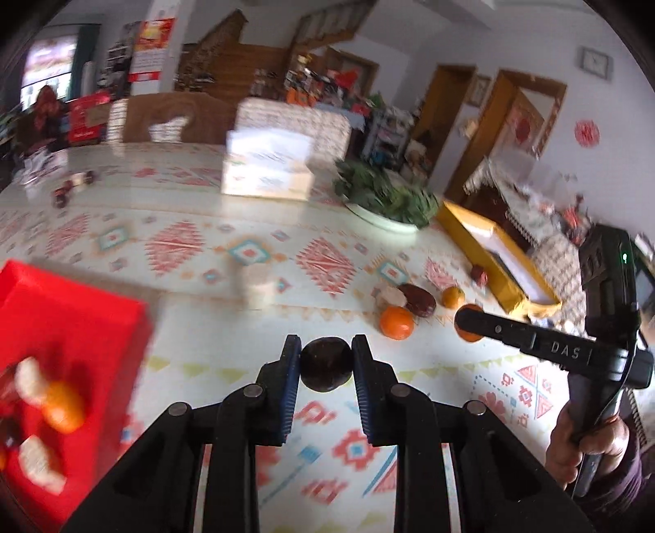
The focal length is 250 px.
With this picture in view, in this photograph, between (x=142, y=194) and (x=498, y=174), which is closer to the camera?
(x=142, y=194)

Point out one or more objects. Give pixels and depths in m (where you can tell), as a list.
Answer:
- red bin (70, 353)
- dark round fruit (326, 363): 0.110 m
- patterned tablecloth (229, 353): 0.183 m

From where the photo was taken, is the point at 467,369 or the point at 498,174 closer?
the point at 467,369

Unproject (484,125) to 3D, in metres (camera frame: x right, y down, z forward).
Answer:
(1.751, -1.667, 2.006)

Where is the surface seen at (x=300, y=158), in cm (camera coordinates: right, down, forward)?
(-4.4, -19.4, 38.3)

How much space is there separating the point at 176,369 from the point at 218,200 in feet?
0.877

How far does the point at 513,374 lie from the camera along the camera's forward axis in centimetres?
24.6

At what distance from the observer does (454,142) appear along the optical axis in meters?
2.472

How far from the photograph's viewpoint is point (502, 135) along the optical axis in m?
2.034

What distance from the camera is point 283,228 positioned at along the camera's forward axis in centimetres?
33.3

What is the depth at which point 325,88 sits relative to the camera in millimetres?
2355

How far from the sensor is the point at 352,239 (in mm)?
364

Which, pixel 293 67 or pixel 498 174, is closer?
pixel 498 174

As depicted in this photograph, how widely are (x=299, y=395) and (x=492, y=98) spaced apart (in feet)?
10.432

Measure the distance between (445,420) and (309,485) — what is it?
0.402ft

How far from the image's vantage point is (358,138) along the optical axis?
3.589 m

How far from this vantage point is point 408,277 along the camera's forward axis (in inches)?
13.07

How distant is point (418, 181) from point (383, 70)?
2605 mm
